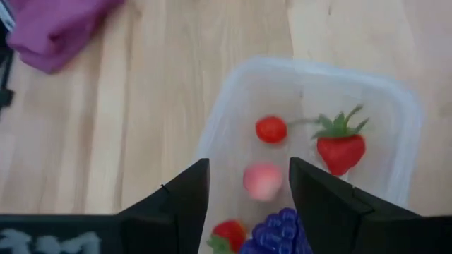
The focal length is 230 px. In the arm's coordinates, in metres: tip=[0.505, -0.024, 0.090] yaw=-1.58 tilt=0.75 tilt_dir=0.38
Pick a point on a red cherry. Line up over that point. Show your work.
Red cherry: pixel (272, 128)
Spot straight below the gripper: (270, 179)
Gap right in the image ≈ 0.003 m
Gap up in the image ≈ 0.039 m
Image right, in the arm's axes = (cos(yaw), sin(yaw)) = (cos(-1.58), sin(-1.58)) = (-0.009, -1.000)
Image up, in the arm's axes = (-sin(yaw), cos(yaw)) = (1.000, -0.009)
Move = gap right * image right + gap up * image up = 0.003 * (-0.009, -1.000) + 0.039 * (1.000, -0.009) = (0.039, -0.003) m
New position = tip + move = (0.505, -0.024) + (0.039, -0.003) = (0.544, -0.027) m
Length of the move = sqrt(0.039^2 + (-0.003)^2) = 0.039 m
Lined up before the move (within 0.02 m)? 0.039 >= 0.02, so no
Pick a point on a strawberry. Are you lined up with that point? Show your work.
Strawberry: pixel (340, 149)
Spot straight below the gripper: (270, 179)
Gap right in the image ≈ 0.049 m
Gap up in the image ≈ 0.018 m
Image right, in the arm's axes = (cos(yaw), sin(yaw)) = (cos(-1.58), sin(-1.58)) = (-0.009, -1.000)
Image up, in the arm's axes = (-sin(yaw), cos(yaw)) = (1.000, -0.009)
Move = gap right * image right + gap up * image up = 0.049 * (-0.009, -1.000) + 0.018 * (1.000, -0.009) = (0.018, -0.049) m
New position = tip + move = (0.505, -0.024) + (0.018, -0.049) = (0.523, -0.073) m
Length of the move = sqrt(0.018^2 + (-0.049)^2) = 0.052 m
Lined up (within 0.02 m)? 0.052 >= 0.02, so no
